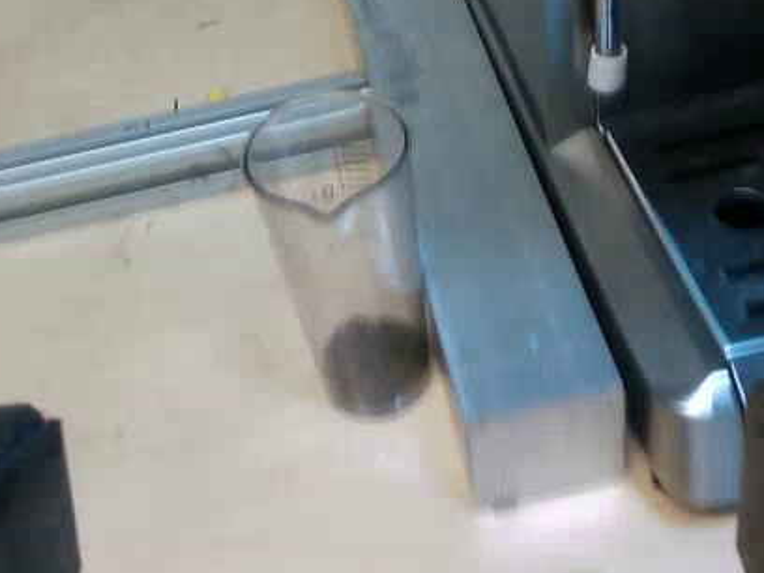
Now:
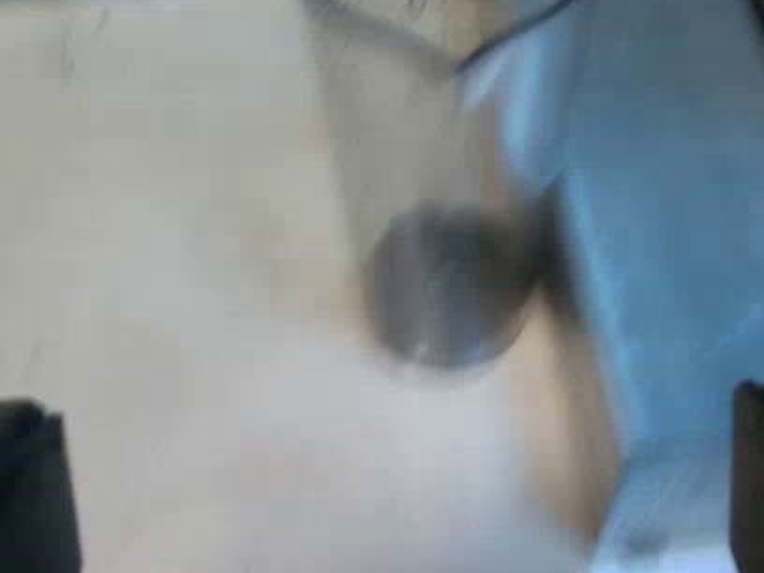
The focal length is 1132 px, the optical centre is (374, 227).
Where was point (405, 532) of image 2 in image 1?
[358, 514]
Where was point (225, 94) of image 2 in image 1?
[231, 267]
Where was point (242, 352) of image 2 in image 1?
[251, 422]
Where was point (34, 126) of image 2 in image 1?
[109, 299]
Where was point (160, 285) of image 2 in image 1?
[196, 387]
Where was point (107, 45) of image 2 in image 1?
[152, 244]
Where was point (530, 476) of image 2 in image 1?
[434, 474]
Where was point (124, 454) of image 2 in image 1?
[181, 488]
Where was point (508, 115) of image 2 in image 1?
[375, 243]
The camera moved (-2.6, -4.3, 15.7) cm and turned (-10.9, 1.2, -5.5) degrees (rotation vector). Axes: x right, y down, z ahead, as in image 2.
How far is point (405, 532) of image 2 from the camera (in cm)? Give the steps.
In image 1: (358, 514)
Lens distortion: small
Without the rotation = (358, 514) rotated by (10.9, -1.2, 5.5) degrees = (319, 289)
Parallax in y = 289 - 532 = -243 px
Pixels from centre = 289 - 227 = 62 px
Depth = (focal length * move down - pixels from centre * move ahead) / parallax = (1132 * (-4.3) - 62 * 15.7) / (-243) = (-4867.6 - 973.4) / (-243) = -5841 / (-243) = 24.0 cm
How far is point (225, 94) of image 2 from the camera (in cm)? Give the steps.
In image 1: (231, 267)
Lens distortion: small
Without the rotation = (231, 267) rotated by (10.9, -1.2, 5.5) degrees = (212, 35)
Parallax in y = 35 - 94 = -59 px
Pixels from centre = 35 - 227 = -192 px
Depth = (focal length * move down - pixels from centre * move ahead) / parallax = (1132 * (-4.3) - (-192) * 15.7) / (-59) = (-4867.6 - (-3014.4)) / (-59) = -1853.2 / (-59) = 31.4 cm
